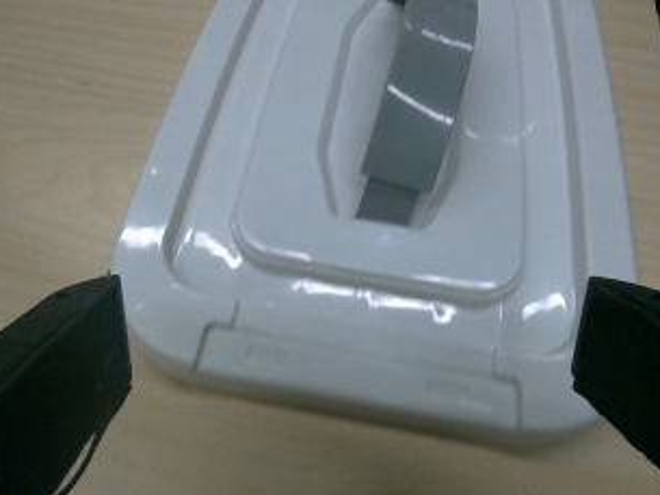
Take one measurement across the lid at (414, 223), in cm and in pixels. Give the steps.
Actual size ≈ 17.0 cm
Edge pixels: (124, 223), (628, 223)
Size in pixels = 628 - 124 = 504 px
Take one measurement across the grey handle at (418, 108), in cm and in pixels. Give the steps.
Actual size ≈ 2.3 cm
Edge pixels: (382, 99), (453, 118)
Size in pixels = sqrt((453 - 382)^2 + (118 - 99)^2) = 73 px
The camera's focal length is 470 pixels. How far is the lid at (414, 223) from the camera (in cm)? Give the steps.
Depth = focal length * actual size / size in pixels = 470 * 17.0 / 504 = 15.9 cm
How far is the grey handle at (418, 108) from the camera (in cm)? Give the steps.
Depth = focal length * actual size / size in pixels = 470 * 2.3 / 73 = 14.8 cm
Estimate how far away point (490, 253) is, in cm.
15.4
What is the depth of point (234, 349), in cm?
13.8
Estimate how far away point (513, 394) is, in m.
0.134
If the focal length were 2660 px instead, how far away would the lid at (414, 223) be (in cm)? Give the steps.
Depth = focal length * actual size / size in pixels = 2660 * 17.0 / 504 = 89.7 cm
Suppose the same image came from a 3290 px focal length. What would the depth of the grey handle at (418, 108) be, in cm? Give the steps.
Depth = focal length * actual size / size in pixels = 3290 * 2.3 / 73 = 103.7 cm
